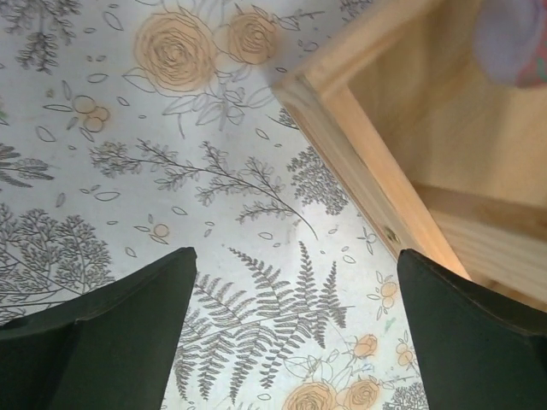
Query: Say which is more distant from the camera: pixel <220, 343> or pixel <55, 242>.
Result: Pixel <220, 343>
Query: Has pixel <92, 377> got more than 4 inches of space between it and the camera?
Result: No
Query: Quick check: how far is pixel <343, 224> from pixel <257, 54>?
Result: 4.4 inches
